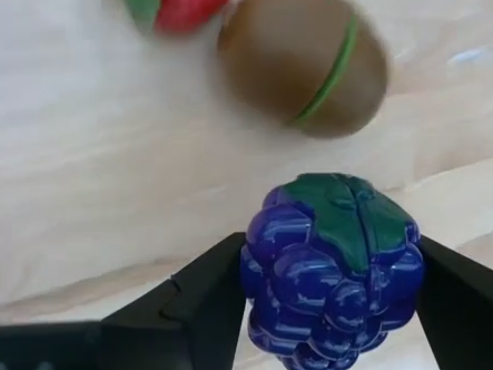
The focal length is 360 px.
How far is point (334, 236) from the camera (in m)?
0.08
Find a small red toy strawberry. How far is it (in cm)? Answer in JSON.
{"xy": [171, 9], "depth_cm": 11.7}
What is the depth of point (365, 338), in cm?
8.5
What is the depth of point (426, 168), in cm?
19.4
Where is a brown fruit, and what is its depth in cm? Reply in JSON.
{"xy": [283, 32], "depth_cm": 11.3}
